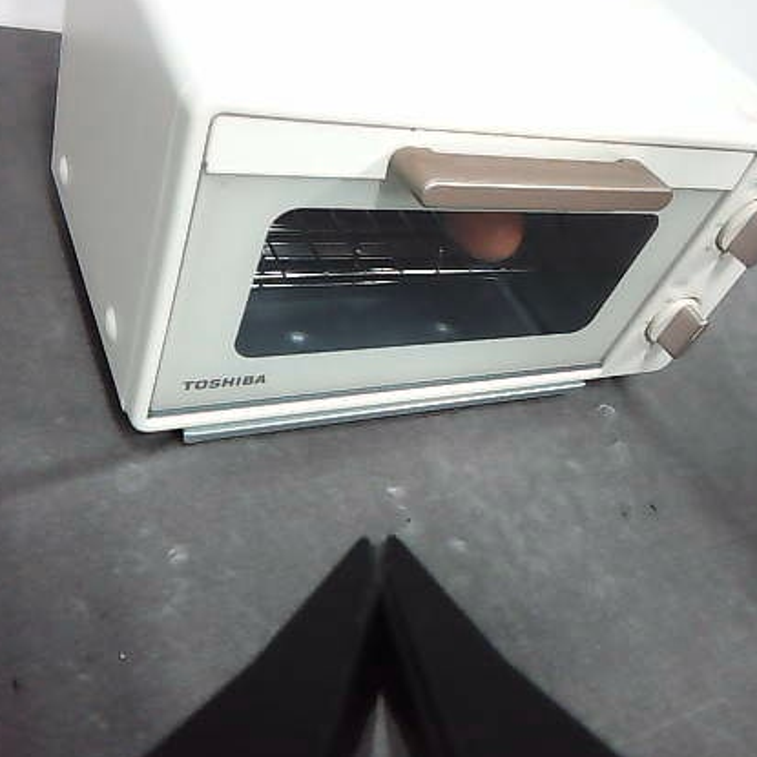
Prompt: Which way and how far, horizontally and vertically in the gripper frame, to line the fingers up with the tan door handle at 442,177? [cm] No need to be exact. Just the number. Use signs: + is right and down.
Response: (2, -3)

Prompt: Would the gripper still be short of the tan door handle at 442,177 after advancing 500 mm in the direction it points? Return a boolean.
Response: false

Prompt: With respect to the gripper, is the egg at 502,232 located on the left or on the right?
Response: right

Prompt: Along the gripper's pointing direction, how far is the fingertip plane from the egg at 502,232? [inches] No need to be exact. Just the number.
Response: 13

